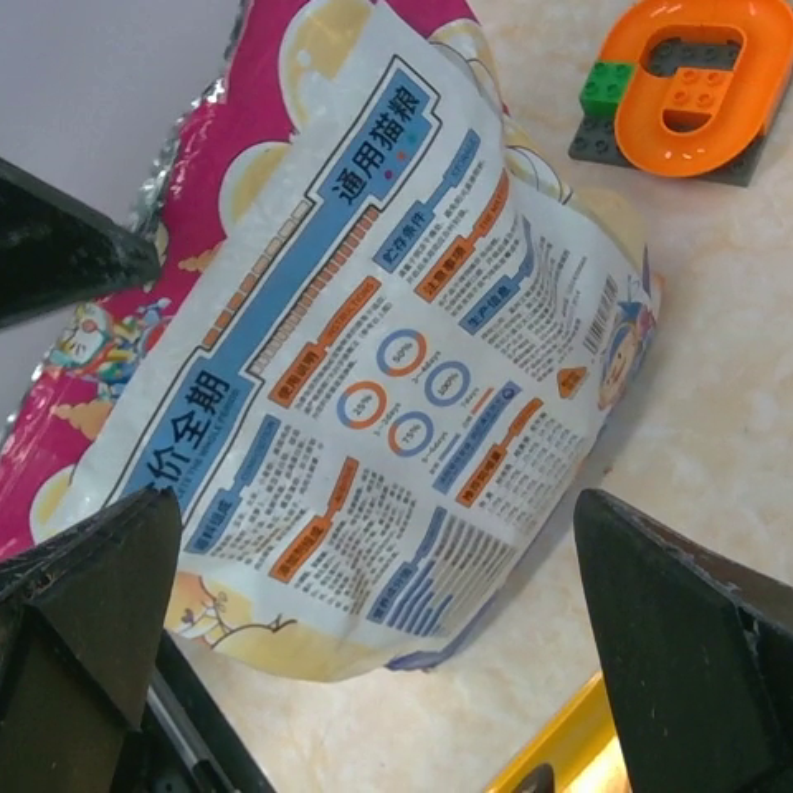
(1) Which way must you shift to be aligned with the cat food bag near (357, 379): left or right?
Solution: The cat food bag near (357, 379)? left.
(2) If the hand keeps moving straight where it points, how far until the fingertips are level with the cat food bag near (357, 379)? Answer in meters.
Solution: About 0.137 m, forward only.
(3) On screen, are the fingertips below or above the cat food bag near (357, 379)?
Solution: In the photo, the fingertips are below the cat food bag near (357, 379).
